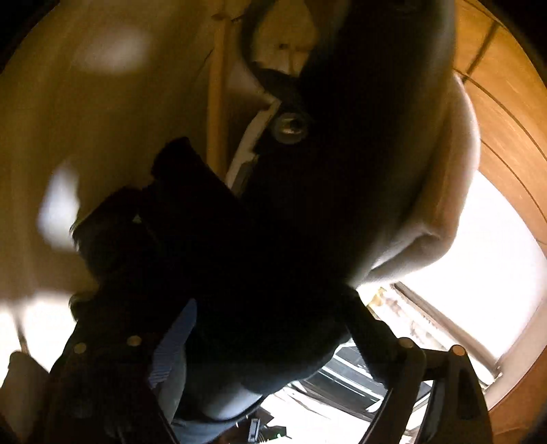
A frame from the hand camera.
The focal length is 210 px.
1. Is the spot at pixel (434,286) further away from the camera than the spot at pixel (320,389)? Return a boolean.
False
2. In terms of depth, which comes first from the camera: the spot at pixel (349,373) or the spot at pixel (412,289)?
The spot at pixel (412,289)
3. What's the camera's distance to the spot at pixel (280,398), in feet?
Approximately 5.5 ft
4. What distance is the spot at pixel (405,282) from the camera at, in feet?
Approximately 4.2 ft
5. What's the distance to the spot at pixel (358,388) from the camera position, in feet?
Approximately 5.4 ft
6. Now find how far the spot at pixel (280,398) is from the spot at pixel (412,289). In feet, please.
Approximately 5.3 ft
7. How far are the spot at pixel (320,389) and the spot at pixel (405,282) from each other, in feet?
Approximately 4.8 ft
8. Roughly how far is the spot at pixel (349,373) from the spot at pixel (434,286) in the actual scene, in feet?
Approximately 3.8 ft
